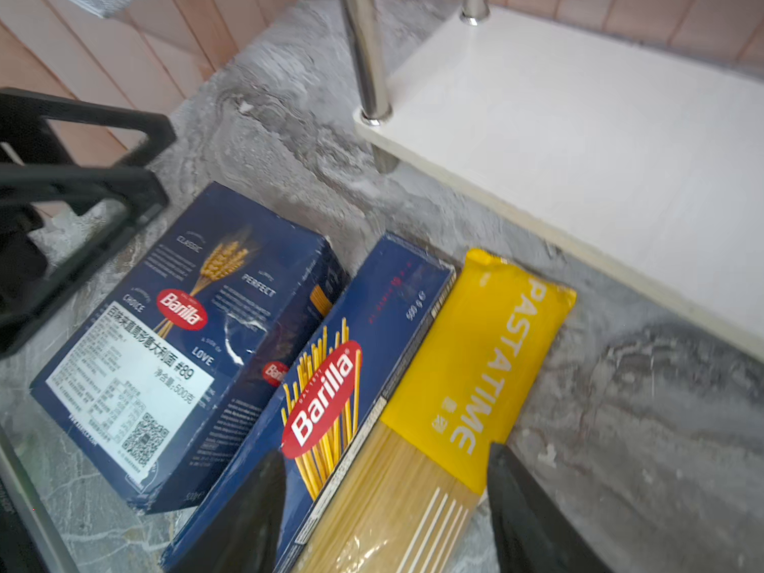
- If the robot picked up the narrow spaghetti box @ <340, 375>, which horizontal direction would it need to carry it to reach the wide Barilla box @ <183, 343>?
- Left
- Versus the wide Barilla box @ <183, 343>, is the yellow bag @ <477, 353> further right or further left in the image?
- Right
